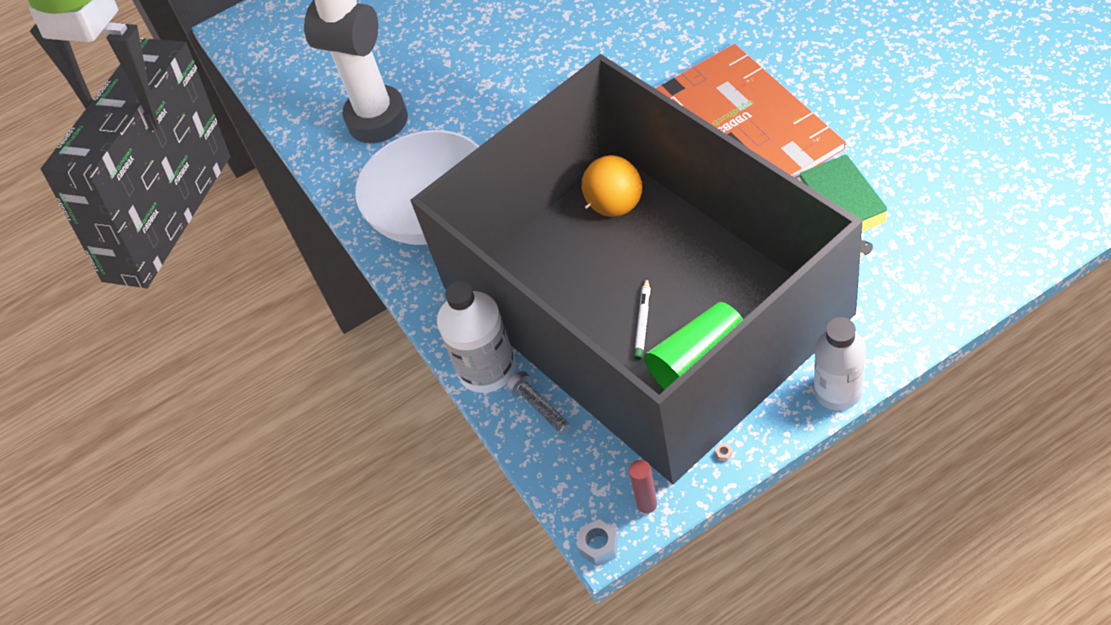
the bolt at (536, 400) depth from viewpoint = 1.41 meters
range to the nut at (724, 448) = 1.36 meters
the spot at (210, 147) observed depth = 1.38 meters
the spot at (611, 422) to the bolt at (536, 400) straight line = 0.09 meters
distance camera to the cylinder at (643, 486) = 1.28 meters
